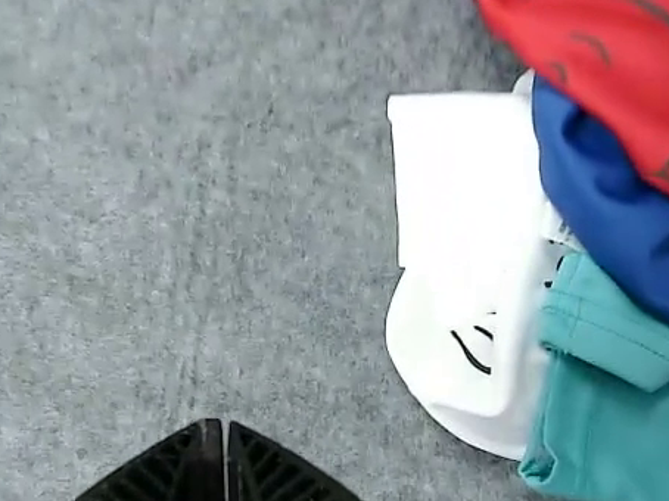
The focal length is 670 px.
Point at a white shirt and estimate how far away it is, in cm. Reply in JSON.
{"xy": [463, 261], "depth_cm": 25.9}
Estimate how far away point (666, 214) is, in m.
0.212
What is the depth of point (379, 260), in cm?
26.8
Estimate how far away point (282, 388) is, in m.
0.270
